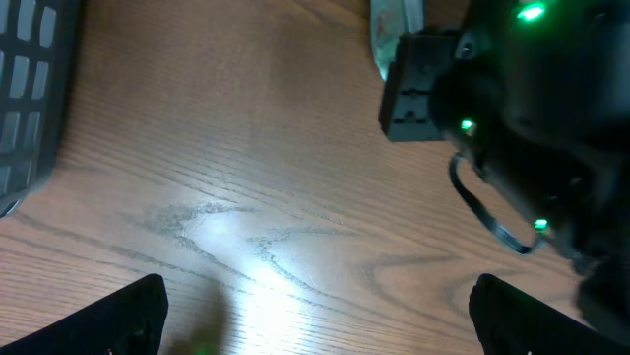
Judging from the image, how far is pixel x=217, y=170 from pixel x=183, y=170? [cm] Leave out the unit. 3.0
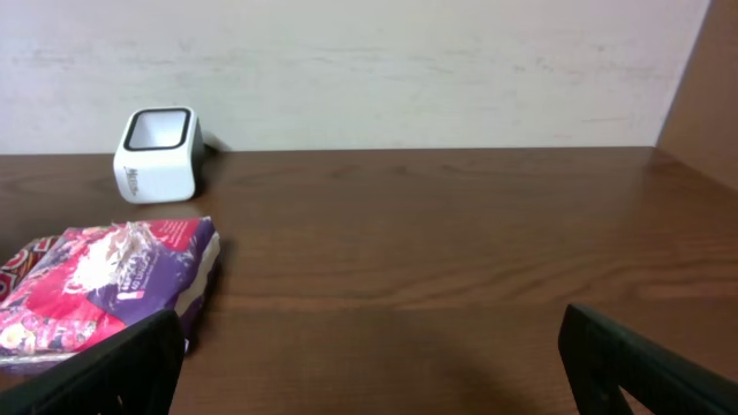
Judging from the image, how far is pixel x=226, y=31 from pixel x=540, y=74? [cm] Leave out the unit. 45.6
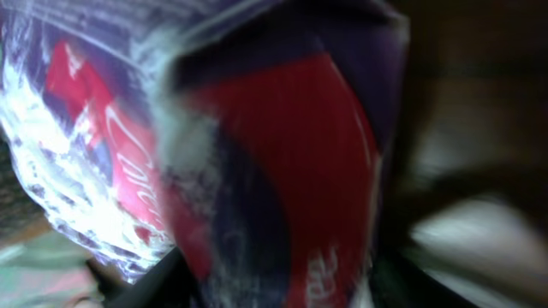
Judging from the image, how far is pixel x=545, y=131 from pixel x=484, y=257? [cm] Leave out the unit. 3.7
